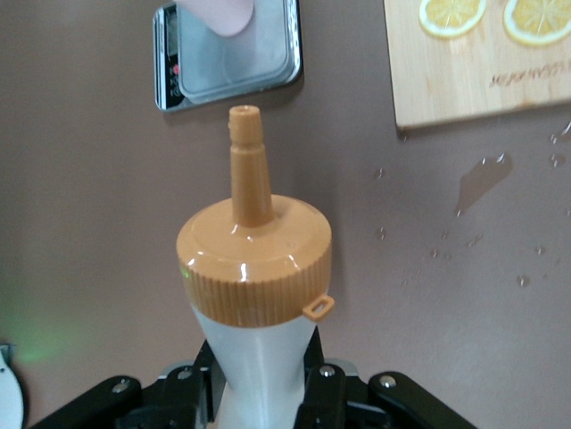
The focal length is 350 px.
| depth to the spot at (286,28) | 0.378 meters |
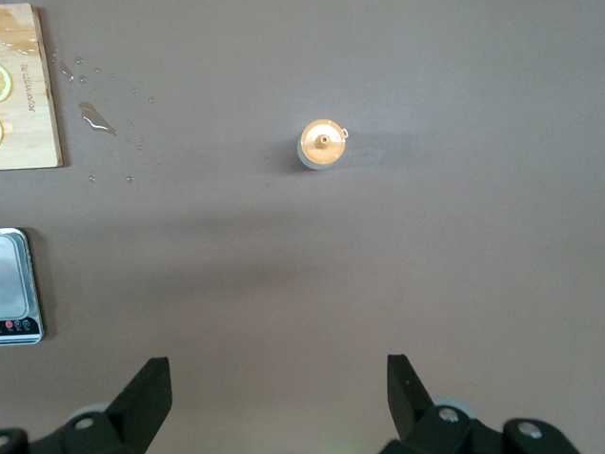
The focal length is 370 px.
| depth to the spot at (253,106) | 0.581 meters |
